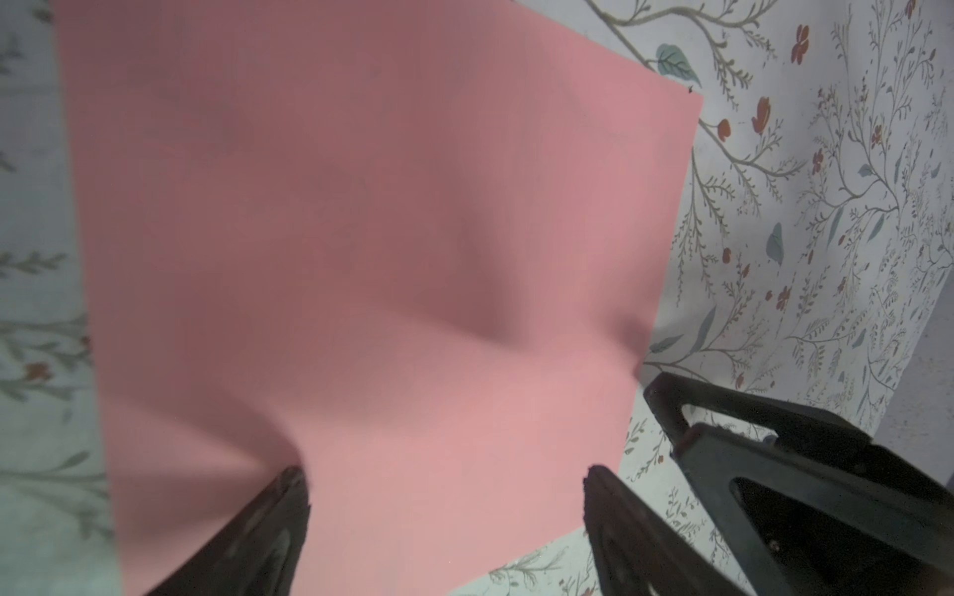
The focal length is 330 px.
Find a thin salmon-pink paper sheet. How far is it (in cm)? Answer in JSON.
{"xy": [379, 189], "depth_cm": 8.9}
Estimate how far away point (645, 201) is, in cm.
13.9
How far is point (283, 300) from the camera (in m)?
0.085
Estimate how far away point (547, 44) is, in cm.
10.2
